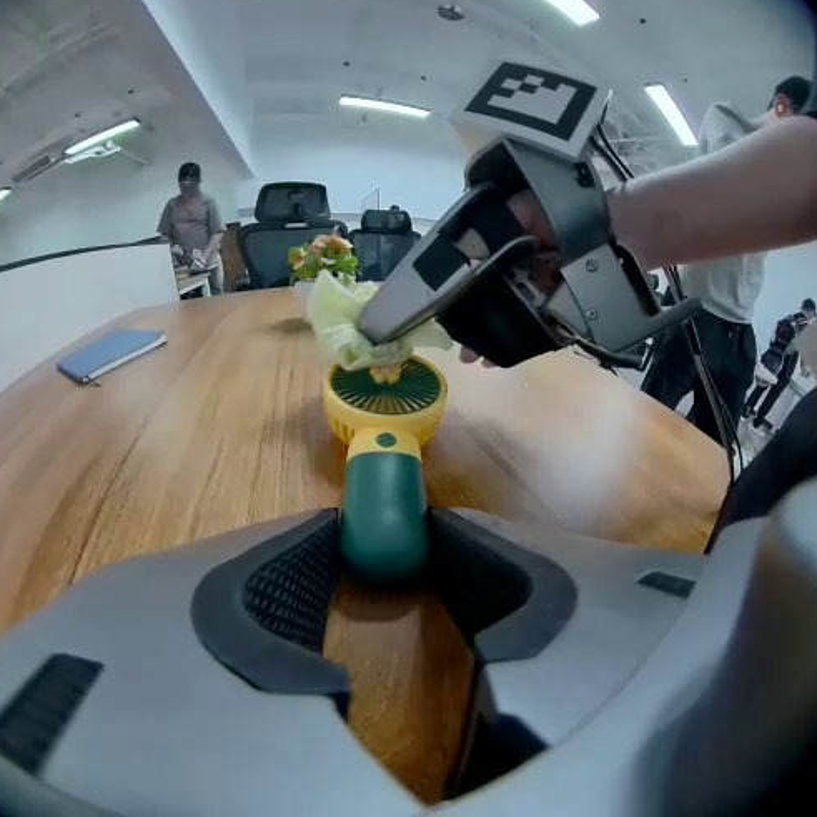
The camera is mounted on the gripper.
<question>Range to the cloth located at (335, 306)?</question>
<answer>15.9 cm</answer>
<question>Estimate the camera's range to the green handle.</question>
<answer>9.1 cm</answer>
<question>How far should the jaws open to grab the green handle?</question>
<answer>3.4 cm</answer>
